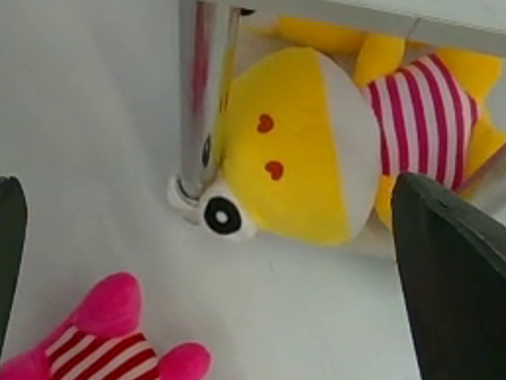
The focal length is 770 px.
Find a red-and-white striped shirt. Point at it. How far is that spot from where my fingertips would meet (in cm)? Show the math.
Where the fingertips would meet: pixel (205, 195), depth ≈ 14.9 cm
Red-and-white striped shirt: pixel (422, 106), depth ≈ 45.8 cm
Ahead = object depth − fingertip depth = 45.8 − 14.9 = 30.9 cm
Right of the fingertips ≈ 13.2 cm
Down from the fingertips ≈ -1.3 cm
Distance = √(ahead² + right² + down²) = √(30.9² + 13.2² + (-1.3)²) = 33.6 cm
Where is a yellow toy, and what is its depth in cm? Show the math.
Location: (318, 143)
Edges: (346, 73), (355, 234)
Size in pixels = √((355 − 346)² + (234 − 73)²) = 161 px
Actual size ≈ 9.6 cm
Depth = focal length × actual size ÷ size in pixels = 770 × 9.6 ÷ 161 = 45.9 cm
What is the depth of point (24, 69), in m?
0.612
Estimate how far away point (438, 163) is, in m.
0.456
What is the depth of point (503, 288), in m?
0.092
